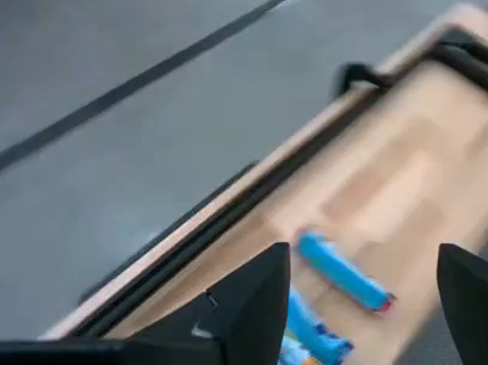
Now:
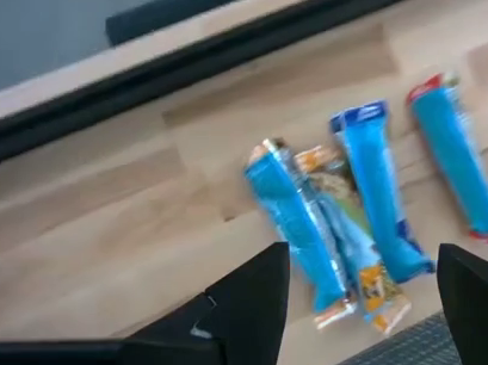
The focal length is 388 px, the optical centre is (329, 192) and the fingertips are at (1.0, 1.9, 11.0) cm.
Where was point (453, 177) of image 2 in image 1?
[338, 281]
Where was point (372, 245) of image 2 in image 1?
[300, 345]
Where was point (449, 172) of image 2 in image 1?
[336, 280]
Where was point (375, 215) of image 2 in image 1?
[297, 326]
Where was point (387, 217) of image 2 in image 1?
[306, 324]
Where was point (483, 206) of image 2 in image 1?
[368, 291]
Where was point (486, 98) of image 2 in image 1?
[340, 227]
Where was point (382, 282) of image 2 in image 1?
out of view
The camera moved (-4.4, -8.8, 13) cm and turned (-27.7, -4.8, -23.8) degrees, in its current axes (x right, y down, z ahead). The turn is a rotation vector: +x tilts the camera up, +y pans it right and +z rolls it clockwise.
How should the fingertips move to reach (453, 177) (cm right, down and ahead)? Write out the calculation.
Match in image 1: (338, 281)
Lens distortion: small
Without the rotation = (338, 281) rotated by (27.7, 4.8, 23.8) degrees = (373, 98)
Shift in x = 373 - 453 = -80 px
Pixels from centre = 373 - 329 = 44 px
Depth = (focal length * move right - pixels from centre * move ahead) / shift = (388 * (-4.4) - 44 * 13) / (-80) = (-1707.2 - 572) / (-80) = -2279.2 / (-80) = 28.5 cm
Right of the camera = (x - centre x) * depth / focal length = (453 - 329) * 28.5 / 388 = 9.1 cm
Down from the camera = (y - centre y) * depth / focal length = (177 - 192) * 28.5 / 388 = -1.1 cm
Offset = (right, down, depth) - fingertips = (9.1, -1.1, 28.5) - (1.0, 1.9, 11.0) = (8.1, -3.0, 17.5) cm
Would the fingertips close on that exact spot? no
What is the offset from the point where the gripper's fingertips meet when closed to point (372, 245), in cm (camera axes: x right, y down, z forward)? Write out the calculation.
Match in image 1: (300, 345)
Lens distortion: small
Without the rotation = (300, 345) rotated by (27.7, 4.8, 23.8) degrees = (315, 138)
Shift in y = 138 - 245 = -107 px
Pixels from centre = 138 - 192 = -54 px
Depth = (focal length * move down - pixels from centre * move ahead) / shift = (388 * (-8.8) - (-54) * 13) / (-107) = (-3414.4 - (-702)) / (-107) = -2712.4 / (-107) = 25.3 cm
Right of the camera = (x - centre x) * depth / focal length = (372 - 329) * 25.3 / 388 = 2.8 cm
Down from the camera = (y - centre y) * depth / focal length = (245 - 192) * 25.3 / 388 = 3.5 cm
Offset = (right, down, depth) - fingertips = (2.8, 3.5, 25.3) - (1.0, 1.9, 11.0) = (1.8, 1.6, 14.3) cm
Would the fingertips close on that exact spot? no
